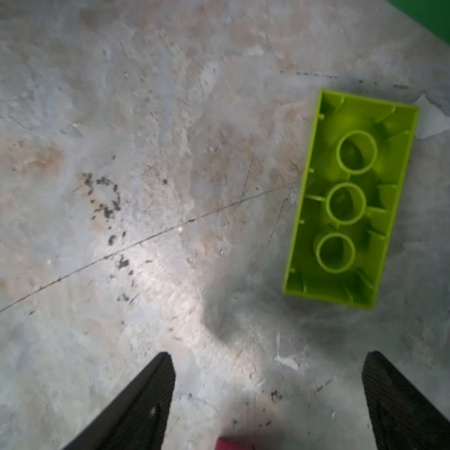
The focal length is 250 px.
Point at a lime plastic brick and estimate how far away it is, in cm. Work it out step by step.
Pixel: (362, 133)
Edge pixels: (301, 190), (396, 208)
Apparent size = sqrt((396 - 301)^2 + (208 - 190)^2) = 97 px
True size: about 3.2 cm
Depth = focal length * true size / apparent size = 250 * 3.2 / 97 = 8.2 cm
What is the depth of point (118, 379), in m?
0.123
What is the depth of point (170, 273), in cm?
11.4
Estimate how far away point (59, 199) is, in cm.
11.3
